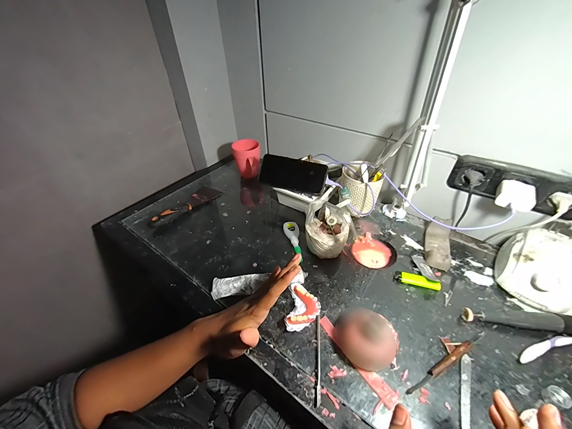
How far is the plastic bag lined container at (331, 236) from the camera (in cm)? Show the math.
Edge pixels: (320, 198), (320, 258)
Real span across the view ≈ 12.6 cm
Apparent span = 258 - 198 = 60 px
Focal length ≈ 240 px
Distance from the camera = focal length * real span / apparent span = 240 * 12.6 / 60 = 50.4 cm
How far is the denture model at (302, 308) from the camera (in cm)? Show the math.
Edge pixels: (298, 282), (298, 331)
Real span across the view ≈ 8.3 cm
Apparent span = 331 - 282 = 49 px
Distance from the camera = focal length * real span / apparent span = 240 * 8.3 / 49 = 40.7 cm
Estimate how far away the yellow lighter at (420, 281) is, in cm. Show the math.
Edge pixels: (394, 275), (441, 286)
Real span across the view ≈ 9.4 cm
Apparent span = sqrt((441 - 394)^2 + (286 - 275)^2) = 48 px
Distance from the camera = focal length * real span / apparent span = 240 * 9.4 / 48 = 47.0 cm
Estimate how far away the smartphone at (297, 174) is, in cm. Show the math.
Edge pixels: (260, 168), (325, 182)
Real span across the view ≈ 16.4 cm
Apparent span = sqrt((325 - 260)^2 + (182 - 168)^2) = 66 px
Distance from the camera = focal length * real span / apparent span = 240 * 16.4 / 66 = 59.6 cm
